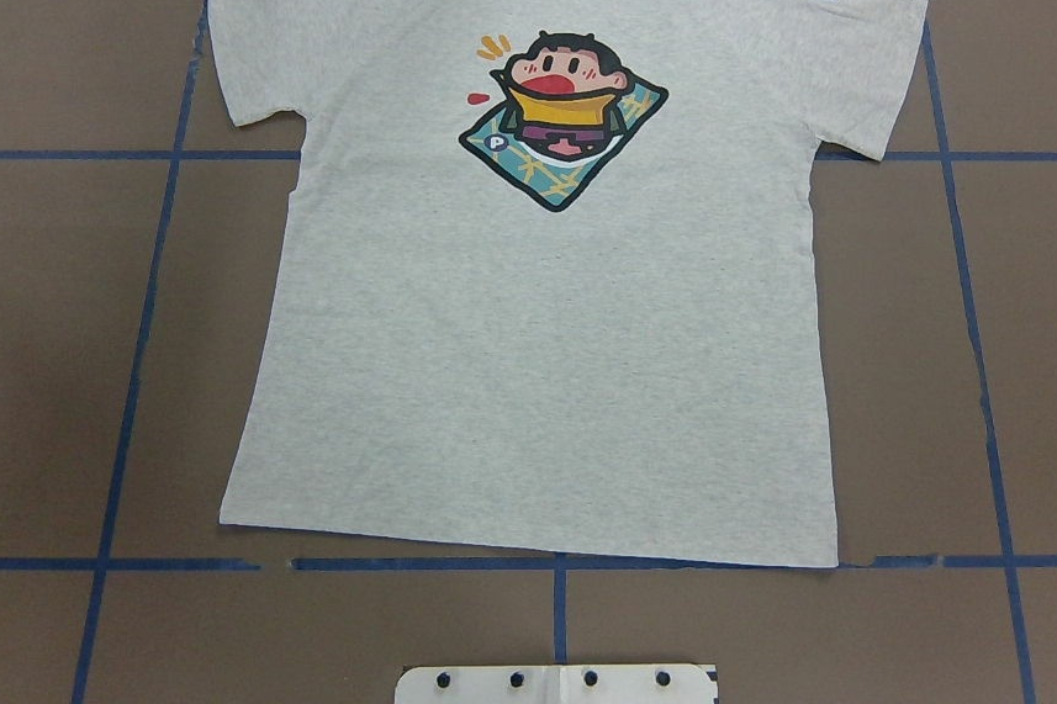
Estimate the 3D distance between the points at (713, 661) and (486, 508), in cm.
23.3
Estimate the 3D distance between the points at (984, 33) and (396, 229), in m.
0.68
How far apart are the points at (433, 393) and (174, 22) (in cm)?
51.5
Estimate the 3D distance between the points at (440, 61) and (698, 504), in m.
0.53
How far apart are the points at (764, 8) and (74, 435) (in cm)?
82.1
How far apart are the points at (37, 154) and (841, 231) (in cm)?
83.1
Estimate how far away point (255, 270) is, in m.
0.85
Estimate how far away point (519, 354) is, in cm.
82.0
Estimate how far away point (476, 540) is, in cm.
76.2
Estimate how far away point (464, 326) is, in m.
0.82
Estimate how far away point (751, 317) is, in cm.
83.6
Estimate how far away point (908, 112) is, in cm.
92.5
